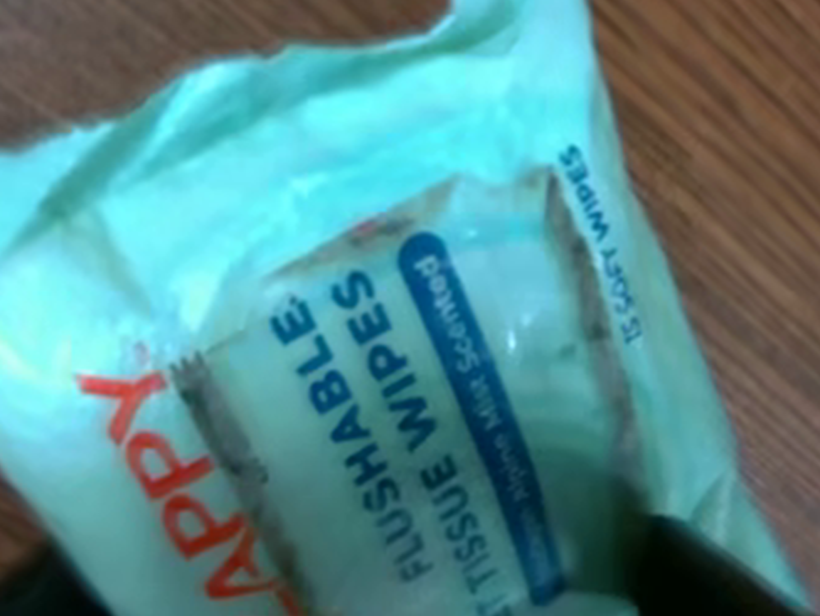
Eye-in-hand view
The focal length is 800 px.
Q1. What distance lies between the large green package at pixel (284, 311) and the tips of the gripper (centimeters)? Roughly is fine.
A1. about 4 cm

